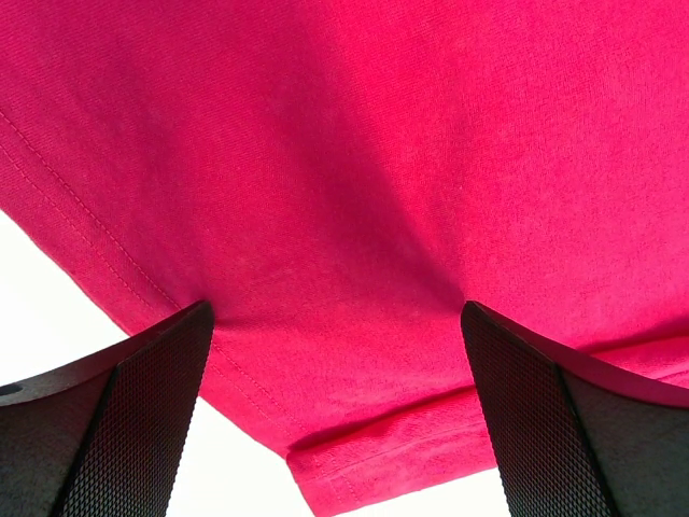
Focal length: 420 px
### Depth check: is the spot at pixel (525, 273) in front of the cloth at (355, 162) from the camera's point of view? (Y/N)
N

### how about the spot at pixel (210, 74), is it farther than 20 centimetres from the camera
(Y/N)
N

### Would you say the spot at pixel (253, 226) sits under 30 centimetres away from the camera? (Y/N)
Y

### Okay, the spot at pixel (223, 391) versus the spot at pixel (126, 92): which one's closer to the camera?
The spot at pixel (126, 92)

